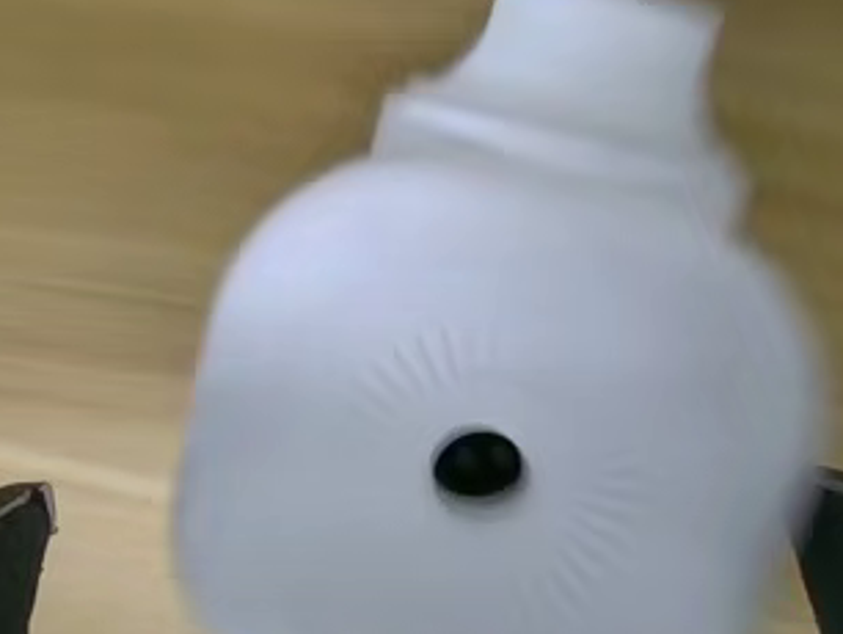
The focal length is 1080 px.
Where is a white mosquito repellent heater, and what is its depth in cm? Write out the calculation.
Position in the image: (502, 456)
Edge pixels: (294, 193), (823, 405)
Size in pixels = √((823 - 294)² + (405 - 193)²) = 570 px
Actual size ≈ 5.1 cm
Depth = focal length × actual size / size in pixels = 1080 × 5.1 / 570 = 9.7 cm
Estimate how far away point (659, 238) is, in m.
0.093
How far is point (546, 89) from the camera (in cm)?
9.9
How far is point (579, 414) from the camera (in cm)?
8.7
